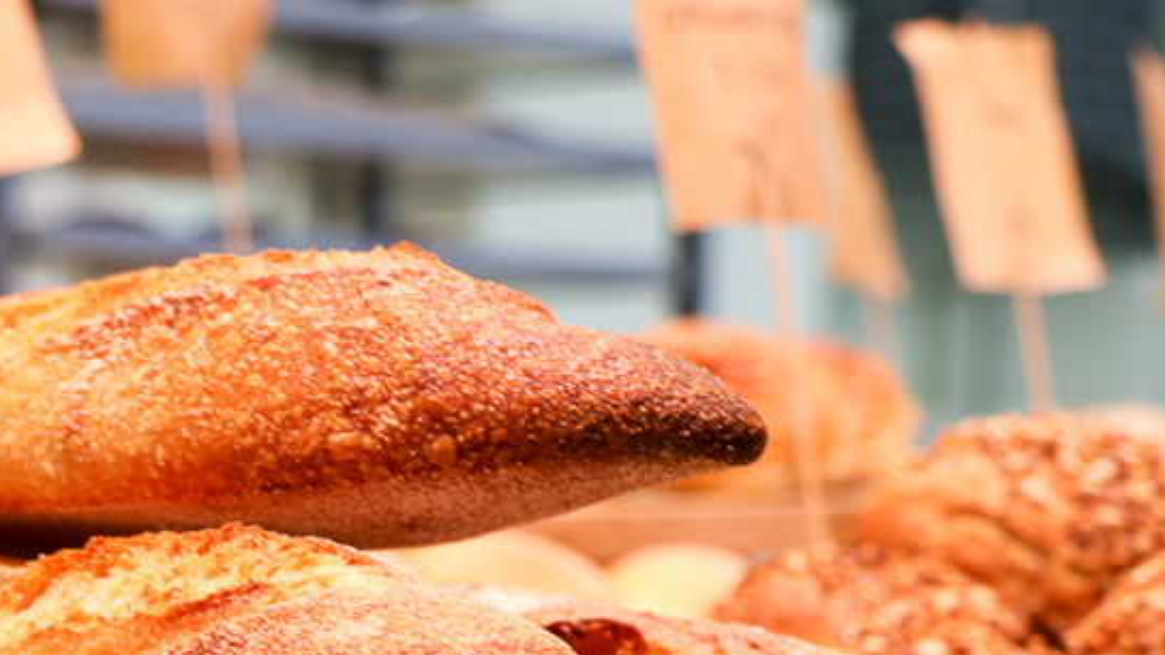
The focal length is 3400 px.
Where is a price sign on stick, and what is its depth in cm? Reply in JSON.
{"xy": [1005, 170], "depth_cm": 106.6}
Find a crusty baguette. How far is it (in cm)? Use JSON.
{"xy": [76, 427], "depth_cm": 66.2}
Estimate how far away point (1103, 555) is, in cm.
88.9
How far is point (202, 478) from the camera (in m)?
0.653
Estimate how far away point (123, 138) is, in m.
1.779
